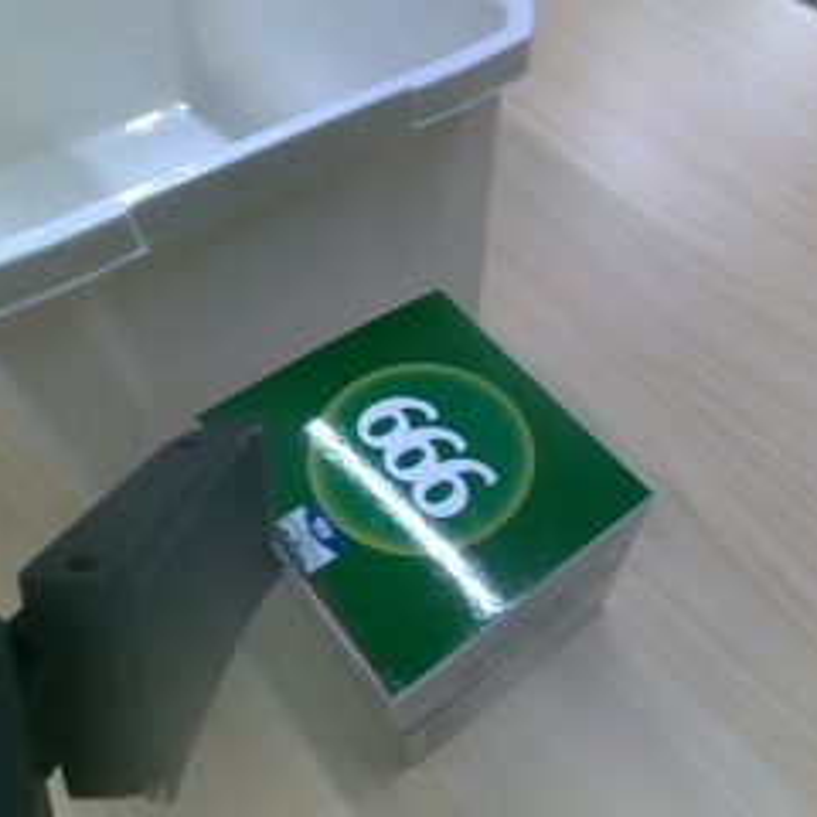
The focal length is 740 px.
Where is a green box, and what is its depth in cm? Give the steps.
Location: (461, 508)
Endpoints: (302, 593), (566, 412)
Apparent span = √((566 - 302)² + (593 - 412)²) = 320 px
Physical span ≈ 7.5 cm
Distance = focal length · physical span / apparent span = 740 · 7.5 / 320 = 17.3 cm
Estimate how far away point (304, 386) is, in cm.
18.8
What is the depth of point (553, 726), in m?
0.213
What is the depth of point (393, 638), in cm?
15.1
